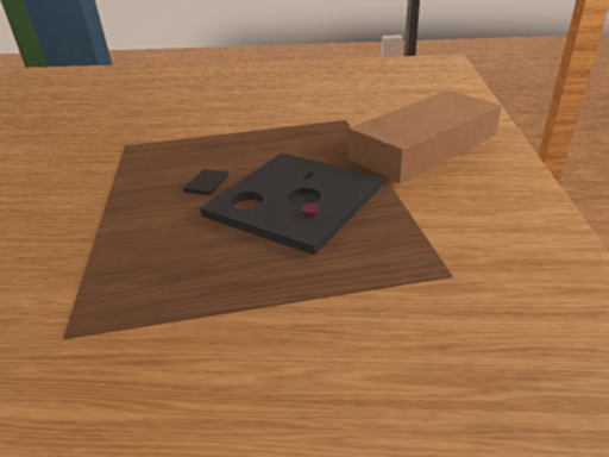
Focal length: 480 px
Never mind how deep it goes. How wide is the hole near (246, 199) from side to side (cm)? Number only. 3.7
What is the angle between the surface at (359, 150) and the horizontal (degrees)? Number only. 90
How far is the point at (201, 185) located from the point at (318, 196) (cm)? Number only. 14.1
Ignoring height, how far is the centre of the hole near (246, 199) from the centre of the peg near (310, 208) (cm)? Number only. 7.8
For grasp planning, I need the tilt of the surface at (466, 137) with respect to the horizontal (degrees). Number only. 90
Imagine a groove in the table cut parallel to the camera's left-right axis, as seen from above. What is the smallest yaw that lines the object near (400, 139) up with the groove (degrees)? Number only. 39
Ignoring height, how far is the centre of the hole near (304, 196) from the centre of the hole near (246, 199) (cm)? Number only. 6.4
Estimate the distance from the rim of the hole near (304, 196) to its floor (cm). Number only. 0.8
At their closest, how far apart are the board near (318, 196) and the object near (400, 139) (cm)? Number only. 1.5
